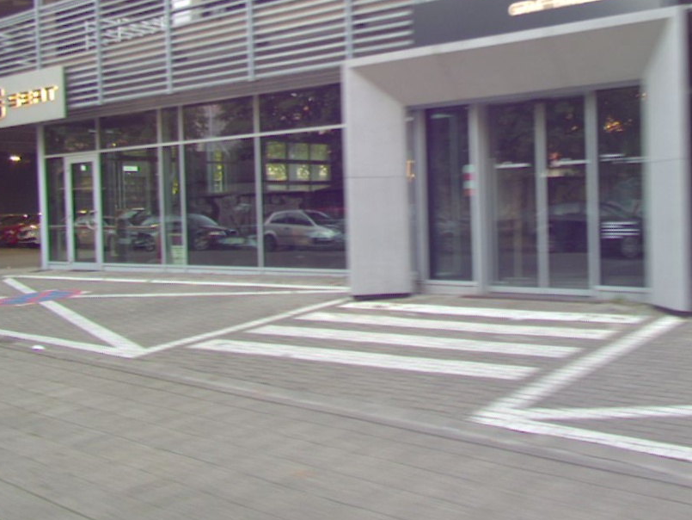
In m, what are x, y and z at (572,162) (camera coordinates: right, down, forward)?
(2.77, -1.16, 10.26)

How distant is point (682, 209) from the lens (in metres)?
8.31

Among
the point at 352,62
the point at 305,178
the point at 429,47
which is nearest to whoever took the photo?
the point at 429,47

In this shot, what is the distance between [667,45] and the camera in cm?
844

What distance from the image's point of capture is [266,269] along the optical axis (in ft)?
50.6

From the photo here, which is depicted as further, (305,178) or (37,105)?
(305,178)

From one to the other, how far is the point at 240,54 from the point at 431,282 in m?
5.27

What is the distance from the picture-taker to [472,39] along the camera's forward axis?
9879 mm

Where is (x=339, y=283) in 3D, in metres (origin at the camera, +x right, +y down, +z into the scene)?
(-0.08, 0.35, 13.47)

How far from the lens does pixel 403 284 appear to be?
11245 mm

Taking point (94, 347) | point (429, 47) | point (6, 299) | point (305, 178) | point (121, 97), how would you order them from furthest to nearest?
point (305, 178)
point (121, 97)
point (6, 299)
point (429, 47)
point (94, 347)

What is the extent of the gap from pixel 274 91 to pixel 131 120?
5.47m

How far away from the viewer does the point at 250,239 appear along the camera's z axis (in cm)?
1669

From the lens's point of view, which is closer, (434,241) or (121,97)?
(434,241)

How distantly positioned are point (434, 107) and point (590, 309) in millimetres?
3440

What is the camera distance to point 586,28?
8.85 metres

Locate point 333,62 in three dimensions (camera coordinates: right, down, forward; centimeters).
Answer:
(-16, -288, 1284)

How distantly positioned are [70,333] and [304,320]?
2.96 metres

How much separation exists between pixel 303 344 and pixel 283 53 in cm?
723

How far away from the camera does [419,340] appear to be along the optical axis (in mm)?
8552

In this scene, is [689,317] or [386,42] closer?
[689,317]

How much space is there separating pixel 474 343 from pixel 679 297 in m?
2.19

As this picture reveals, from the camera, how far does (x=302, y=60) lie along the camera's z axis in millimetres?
13174
